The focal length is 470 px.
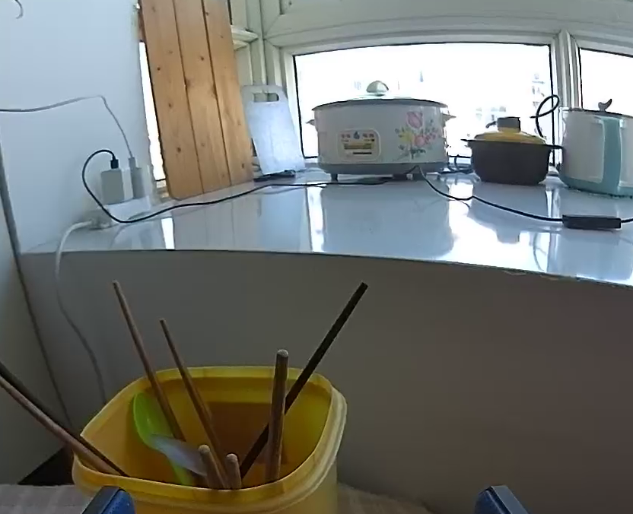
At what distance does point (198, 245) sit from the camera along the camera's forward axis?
1.448ft

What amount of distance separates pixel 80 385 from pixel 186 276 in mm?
296

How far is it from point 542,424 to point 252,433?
0.733 feet

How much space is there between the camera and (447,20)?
934 mm

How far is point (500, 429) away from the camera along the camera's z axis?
33.6cm

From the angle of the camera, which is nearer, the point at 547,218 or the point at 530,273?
the point at 530,273

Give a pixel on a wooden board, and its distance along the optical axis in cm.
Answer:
(195, 92), 87.7 cm

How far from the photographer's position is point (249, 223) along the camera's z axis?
536 millimetres

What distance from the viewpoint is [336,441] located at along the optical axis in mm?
214

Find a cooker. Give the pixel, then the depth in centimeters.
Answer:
(381, 137), 80.6 centimeters

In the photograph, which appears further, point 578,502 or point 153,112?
point 153,112

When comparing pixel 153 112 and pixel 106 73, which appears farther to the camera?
pixel 153 112

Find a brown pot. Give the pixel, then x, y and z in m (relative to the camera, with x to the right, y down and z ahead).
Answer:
[507,157], at (0.340, -0.193, 0.791)

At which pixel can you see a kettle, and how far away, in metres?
(603, 149), 0.673 metres

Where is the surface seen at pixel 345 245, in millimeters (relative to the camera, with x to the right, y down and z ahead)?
(24, -9, 390)

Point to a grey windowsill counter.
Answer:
(466, 221)

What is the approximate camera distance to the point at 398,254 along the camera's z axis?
1.162ft

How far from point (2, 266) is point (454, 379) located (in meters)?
0.59

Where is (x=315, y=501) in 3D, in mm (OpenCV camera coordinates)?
(0, 114, 199)

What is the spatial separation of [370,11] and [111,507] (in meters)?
1.13

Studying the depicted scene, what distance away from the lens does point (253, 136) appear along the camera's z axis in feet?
3.48

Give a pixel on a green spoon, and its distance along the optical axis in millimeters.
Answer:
(154,429), 277 millimeters

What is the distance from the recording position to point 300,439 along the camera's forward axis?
28.2 cm
